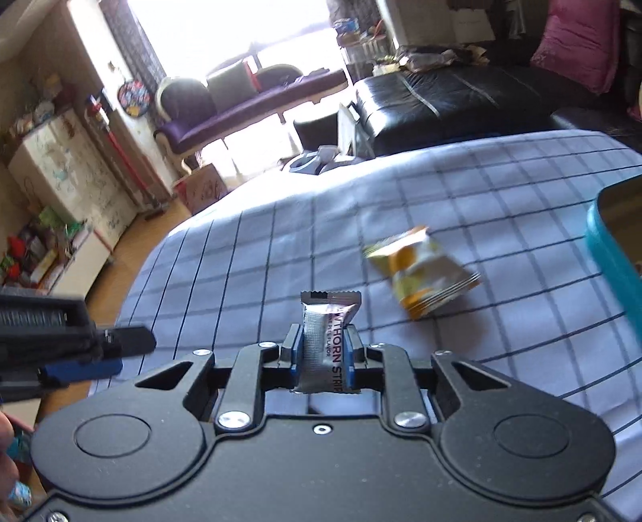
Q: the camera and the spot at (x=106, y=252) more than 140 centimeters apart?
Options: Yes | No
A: Yes
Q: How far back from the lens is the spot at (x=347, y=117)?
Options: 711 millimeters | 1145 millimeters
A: 711 millimeters
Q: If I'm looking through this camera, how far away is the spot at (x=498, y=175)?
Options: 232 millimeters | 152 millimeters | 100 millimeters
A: 232 millimeters
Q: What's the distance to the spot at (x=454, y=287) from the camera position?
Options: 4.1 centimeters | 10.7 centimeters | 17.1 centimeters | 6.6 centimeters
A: 17.1 centimeters
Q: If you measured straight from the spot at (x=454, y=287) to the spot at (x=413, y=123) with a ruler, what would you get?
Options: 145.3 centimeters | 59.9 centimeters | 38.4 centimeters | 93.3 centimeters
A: 93.3 centimeters
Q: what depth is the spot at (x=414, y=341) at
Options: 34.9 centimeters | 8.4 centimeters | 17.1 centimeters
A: 17.1 centimeters
